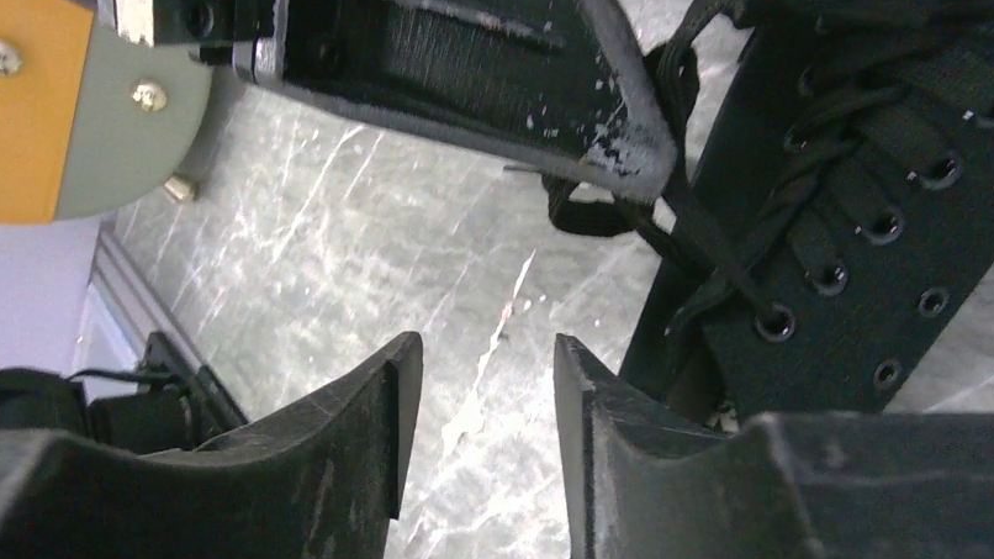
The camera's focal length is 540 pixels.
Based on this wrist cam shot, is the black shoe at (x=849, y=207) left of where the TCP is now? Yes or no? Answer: no
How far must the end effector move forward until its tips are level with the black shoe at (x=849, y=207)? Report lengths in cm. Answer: 1.1 cm
